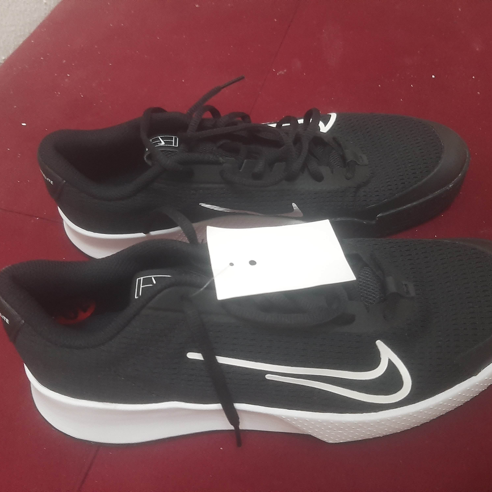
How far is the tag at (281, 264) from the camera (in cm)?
25.8
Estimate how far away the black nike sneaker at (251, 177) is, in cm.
35.9
